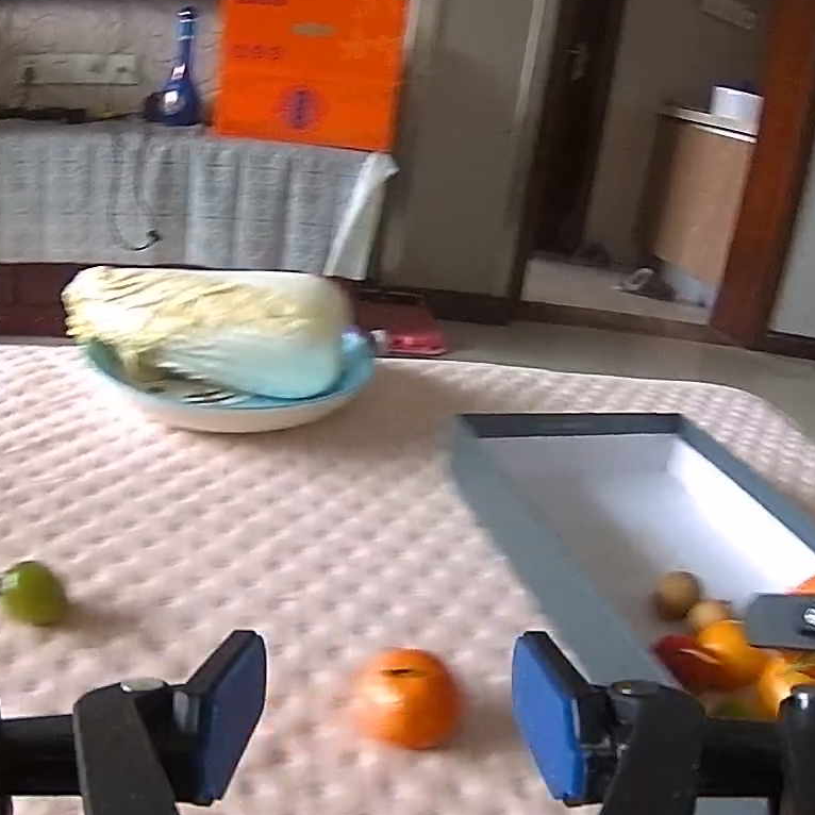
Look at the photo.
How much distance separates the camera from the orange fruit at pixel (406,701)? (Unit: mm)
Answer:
277
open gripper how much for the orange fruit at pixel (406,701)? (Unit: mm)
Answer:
41
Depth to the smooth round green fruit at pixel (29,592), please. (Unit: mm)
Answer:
305
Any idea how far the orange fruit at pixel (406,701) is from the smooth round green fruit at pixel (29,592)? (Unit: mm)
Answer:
162
